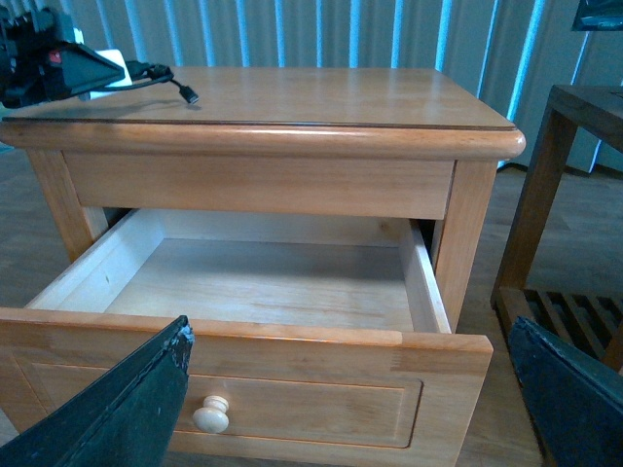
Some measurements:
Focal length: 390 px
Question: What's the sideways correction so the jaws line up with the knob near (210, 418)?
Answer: Left 7.8 cm.

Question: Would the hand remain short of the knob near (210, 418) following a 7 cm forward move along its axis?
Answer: Yep.

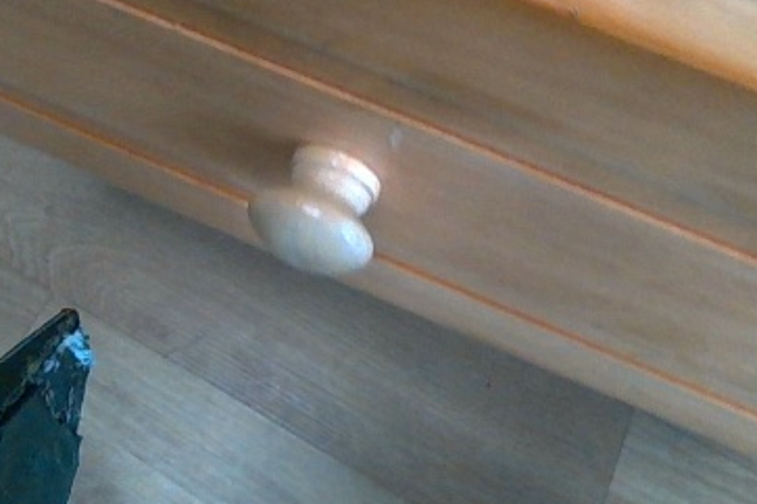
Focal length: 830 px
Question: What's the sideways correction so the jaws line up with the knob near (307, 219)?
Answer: Left 1.5 cm.

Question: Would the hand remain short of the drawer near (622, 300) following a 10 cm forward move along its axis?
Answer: Nope.

